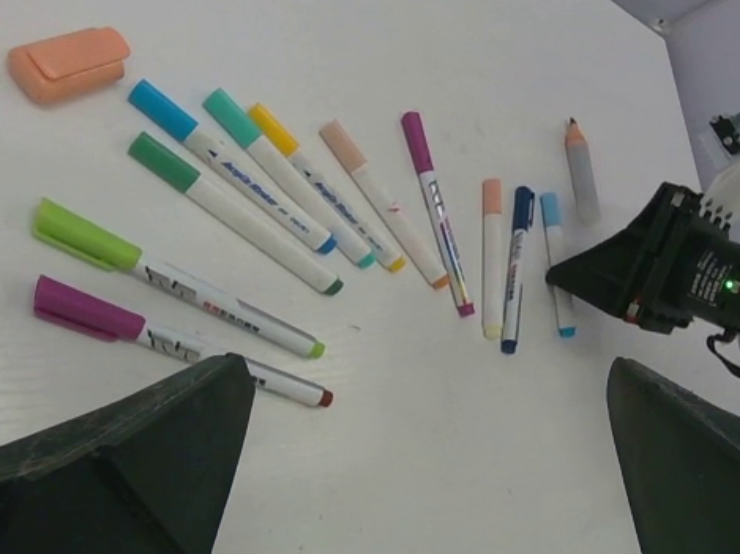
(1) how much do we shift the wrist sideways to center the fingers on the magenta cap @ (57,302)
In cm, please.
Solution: left: 14.6 cm
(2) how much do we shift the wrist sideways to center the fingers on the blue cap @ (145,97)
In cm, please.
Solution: left: 13.6 cm
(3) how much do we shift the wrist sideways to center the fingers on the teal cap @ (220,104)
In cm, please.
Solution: left: 11.2 cm
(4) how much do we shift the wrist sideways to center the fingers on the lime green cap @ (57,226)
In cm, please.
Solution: left: 15.0 cm
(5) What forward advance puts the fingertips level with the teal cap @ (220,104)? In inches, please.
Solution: 7.4 in
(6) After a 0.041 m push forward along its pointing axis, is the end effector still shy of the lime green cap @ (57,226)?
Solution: yes
